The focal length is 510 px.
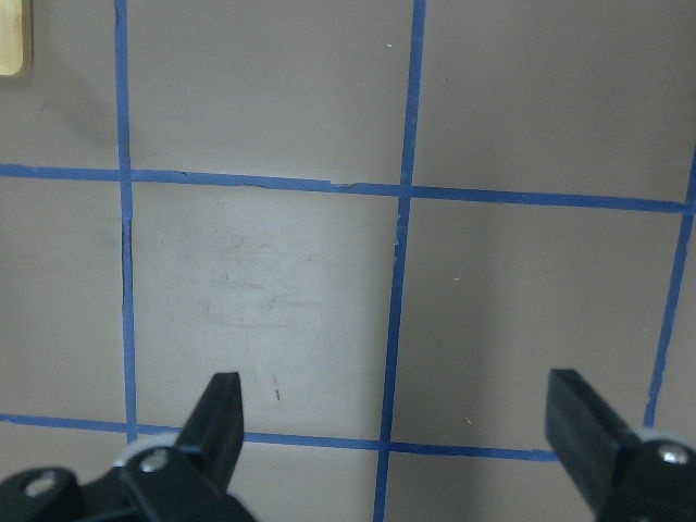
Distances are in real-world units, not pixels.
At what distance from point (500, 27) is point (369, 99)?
0.386 ft

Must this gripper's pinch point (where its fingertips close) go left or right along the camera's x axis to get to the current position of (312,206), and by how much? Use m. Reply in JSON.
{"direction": "left", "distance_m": 0.049}

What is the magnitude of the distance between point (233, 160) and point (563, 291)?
0.305 m

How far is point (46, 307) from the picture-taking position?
45.6cm

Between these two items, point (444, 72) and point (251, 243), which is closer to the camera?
point (444, 72)

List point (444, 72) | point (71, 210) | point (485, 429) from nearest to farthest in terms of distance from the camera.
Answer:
point (444, 72), point (71, 210), point (485, 429)

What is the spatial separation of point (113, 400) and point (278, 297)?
7.34 inches

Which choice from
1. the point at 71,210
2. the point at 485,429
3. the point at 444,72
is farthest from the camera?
the point at 485,429

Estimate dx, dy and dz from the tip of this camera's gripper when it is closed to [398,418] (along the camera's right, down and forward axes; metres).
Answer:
(0.027, 0.108, 0.309)

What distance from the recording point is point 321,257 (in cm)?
44.1

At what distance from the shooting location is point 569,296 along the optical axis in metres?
0.443

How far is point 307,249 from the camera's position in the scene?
0.440 metres

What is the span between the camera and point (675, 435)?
0.466 meters

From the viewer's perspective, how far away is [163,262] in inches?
17.54

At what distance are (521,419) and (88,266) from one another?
412mm

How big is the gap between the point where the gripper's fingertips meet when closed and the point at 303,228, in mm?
291

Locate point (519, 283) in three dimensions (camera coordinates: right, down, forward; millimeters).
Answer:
(141, 21, 441)

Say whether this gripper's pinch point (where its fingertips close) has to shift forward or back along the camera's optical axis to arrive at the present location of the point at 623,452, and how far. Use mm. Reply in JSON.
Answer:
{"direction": "back", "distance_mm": 54}

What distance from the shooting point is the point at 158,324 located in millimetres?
456

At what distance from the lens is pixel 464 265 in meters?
0.440

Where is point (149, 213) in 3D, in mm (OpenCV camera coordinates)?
(-178, -39, 438)

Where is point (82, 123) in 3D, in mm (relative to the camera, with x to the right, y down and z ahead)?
(-230, -114, 425)

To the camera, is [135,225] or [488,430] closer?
[135,225]

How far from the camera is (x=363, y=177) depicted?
427mm

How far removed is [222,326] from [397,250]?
0.170 m

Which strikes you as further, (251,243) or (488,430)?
(488,430)

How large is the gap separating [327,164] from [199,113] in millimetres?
114
